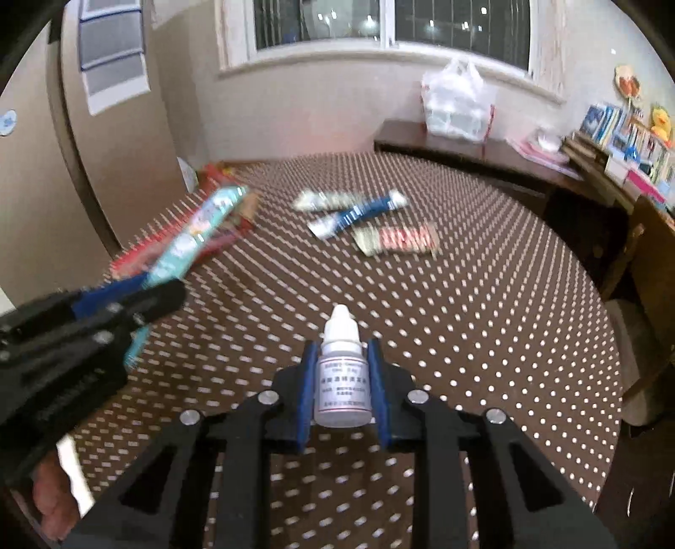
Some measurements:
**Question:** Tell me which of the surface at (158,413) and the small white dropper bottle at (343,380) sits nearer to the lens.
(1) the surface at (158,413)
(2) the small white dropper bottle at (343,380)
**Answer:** 2

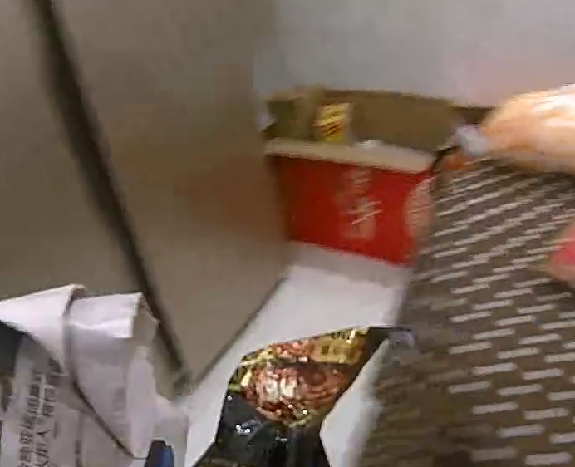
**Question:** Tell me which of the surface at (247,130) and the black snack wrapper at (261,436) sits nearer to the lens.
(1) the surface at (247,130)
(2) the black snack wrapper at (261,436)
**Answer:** 2

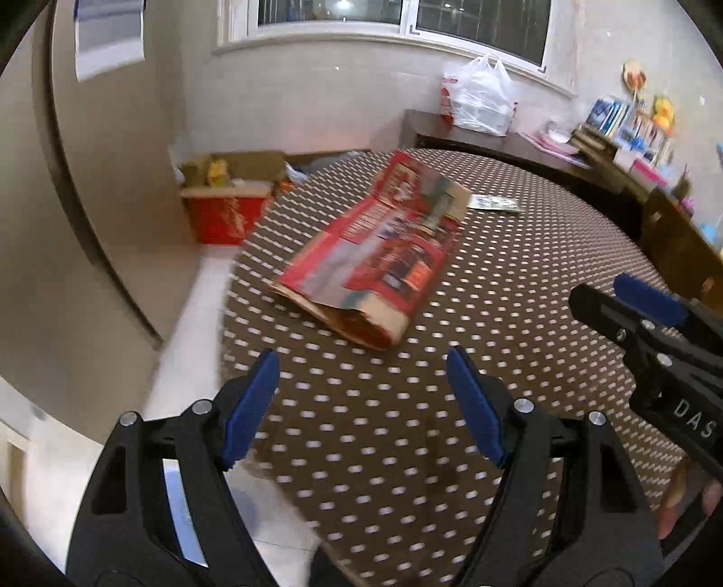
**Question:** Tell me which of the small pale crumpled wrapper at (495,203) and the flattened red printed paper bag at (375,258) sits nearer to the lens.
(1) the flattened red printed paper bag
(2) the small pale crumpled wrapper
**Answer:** 1

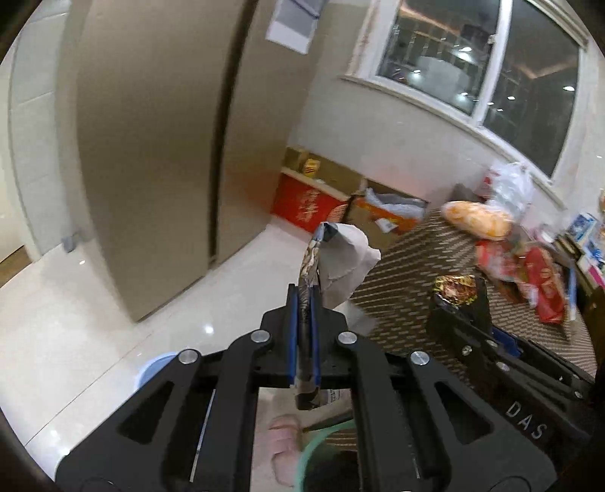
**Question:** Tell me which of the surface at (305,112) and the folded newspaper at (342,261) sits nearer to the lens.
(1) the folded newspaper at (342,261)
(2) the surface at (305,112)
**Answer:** 1

